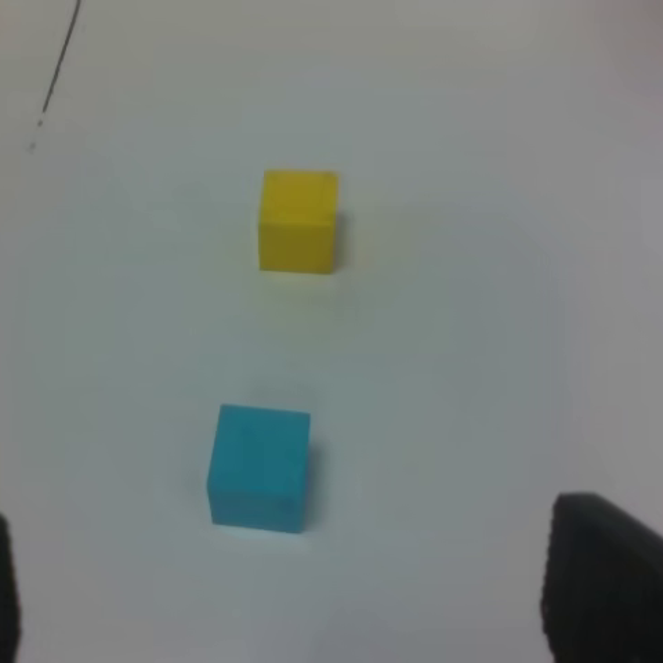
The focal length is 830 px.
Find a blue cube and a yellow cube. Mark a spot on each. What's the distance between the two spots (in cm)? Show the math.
Blue cube: pixel (260, 468), depth ≈ 34.1 cm
Yellow cube: pixel (299, 223), depth ≈ 42.8 cm
Difference in the image plane ≈ 11.5 cm
Depth difference = 42.8 − 34.1 = 8.7 cm
Straight-line distance = √(difference in the image plane² + depth difference²) = √(11.5² + 8.7²) = 14.4 cm
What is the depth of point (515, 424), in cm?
39.4
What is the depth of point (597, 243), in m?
0.464
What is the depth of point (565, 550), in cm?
11.2
